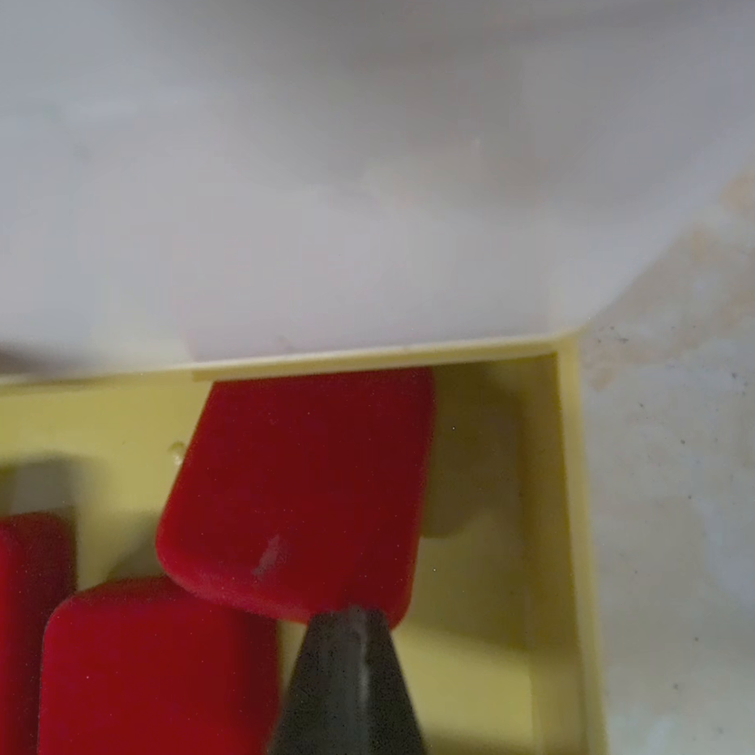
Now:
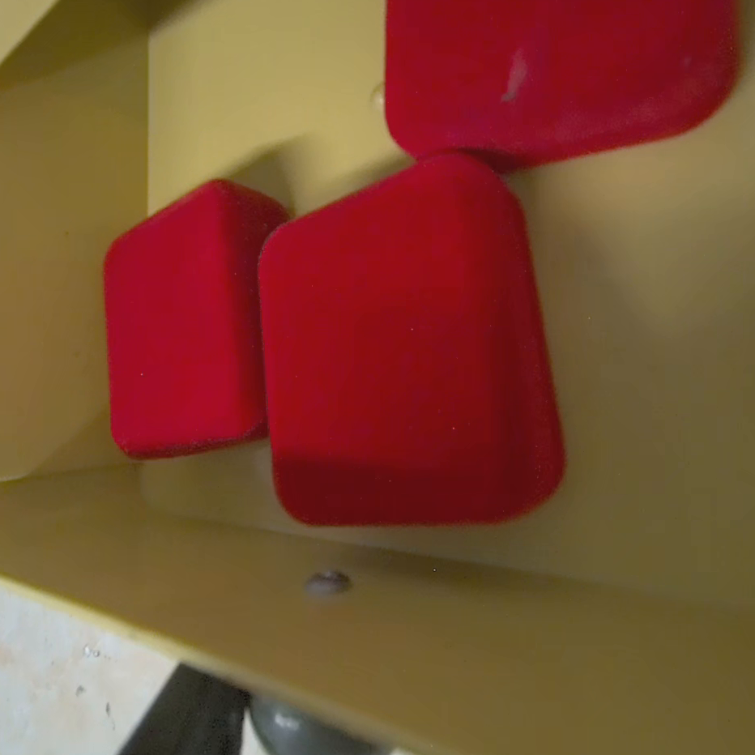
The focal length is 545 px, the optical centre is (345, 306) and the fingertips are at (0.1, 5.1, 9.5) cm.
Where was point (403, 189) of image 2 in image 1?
[172, 616]
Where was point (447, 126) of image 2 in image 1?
[211, 576]
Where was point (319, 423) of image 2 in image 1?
out of view
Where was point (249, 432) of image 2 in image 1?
out of view
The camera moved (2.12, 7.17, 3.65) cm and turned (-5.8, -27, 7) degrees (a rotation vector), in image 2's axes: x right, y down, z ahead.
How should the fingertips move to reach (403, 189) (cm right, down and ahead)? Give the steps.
Match in image 1: (172, 616)
Lens distortion: small, but non-square pixels can throw off triangulation
Depth by eye ~ 8.9 cm
Right of the camera = (x - centre x) * depth / focal length = (403 - 345) * 8.9 / 545 = 0.9 cm
Down from the camera = (y - centre y) * depth / focal length = (189 - 306) * 8.9 / 545 = -1.9 cm
From the fingertips = (right, down, depth) - fingertips = (0.9, -1.9, 8.9) - (0.1, 5.1, 9.5) = (0.8, -7.0, -0.6) cm
Between the fingers? no
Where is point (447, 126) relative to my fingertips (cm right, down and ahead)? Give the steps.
Match in image 1: (211, 576)
Lens distortion: small, but non-square pixels can throw off triangulation
Depth by eye ~ 8.6 cm
Right of the camera = (x - centre x) * depth / focal length = (447 - 345) * 8.6 / 545 = 1.6 cm
Down from the camera = (y - centre y) * depth / focal length = (126 - 306) * 8.6 / 545 = -2.8 cm
From the fingertips = (right, down, depth) - fingertips = (1.6, -2.8, 8.6) - (0.1, 5.1, 9.5) = (1.5, -7.9, -0.9) cm
Between the fingers? no
